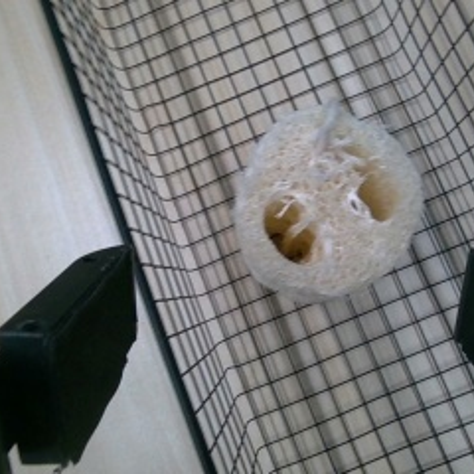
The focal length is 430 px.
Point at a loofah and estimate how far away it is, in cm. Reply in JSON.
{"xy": [326, 214], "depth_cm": 13.9}
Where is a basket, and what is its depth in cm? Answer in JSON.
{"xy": [429, 89], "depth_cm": 22.1}
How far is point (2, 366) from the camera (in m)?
0.063
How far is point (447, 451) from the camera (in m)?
0.203
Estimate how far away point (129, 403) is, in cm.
21.8
